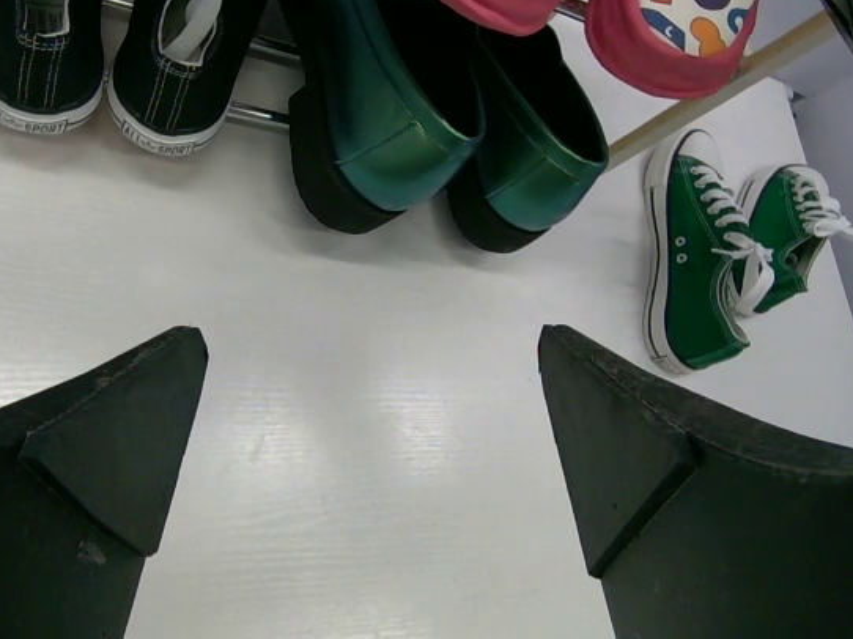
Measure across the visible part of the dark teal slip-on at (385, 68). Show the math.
Physical size ≈ 10.4 cm
Edges: (306, 75), (471, 61)
Size in the image = sqrt((471 - 306)^2 + (75 - 61)^2) = 166 px
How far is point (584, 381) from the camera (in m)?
0.119
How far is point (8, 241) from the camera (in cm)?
32.9
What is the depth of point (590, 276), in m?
0.533
